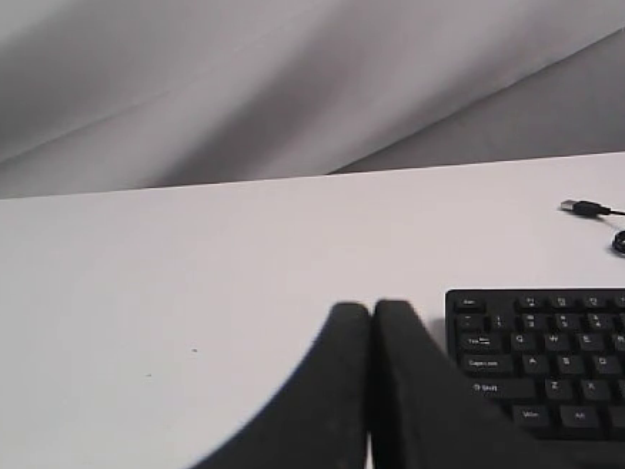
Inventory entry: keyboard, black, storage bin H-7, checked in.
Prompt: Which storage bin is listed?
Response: The listed storage bin is H-7.

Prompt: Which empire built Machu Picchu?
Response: The Inca Empire built Machu Picchu in the 15th century.

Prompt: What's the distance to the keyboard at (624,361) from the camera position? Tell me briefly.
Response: Along the camera's viewing axis, the keyboard at (624,361) is 36.8cm out.

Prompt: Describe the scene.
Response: A black keyboard, only partly in view, sits on a white table at the right, with a black USB cable behind it. Dark, blurry gripper fingers reach in from the bottom, and a pale grey fabric-like backdrop hangs behind the table. The left side of the table is mostly bare.

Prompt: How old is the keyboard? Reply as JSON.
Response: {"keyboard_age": null, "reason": "can't tell from the photo"}

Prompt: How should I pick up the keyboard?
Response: Grip it by its outer edges and lift gently, without pressing the keys or tugging any cable.

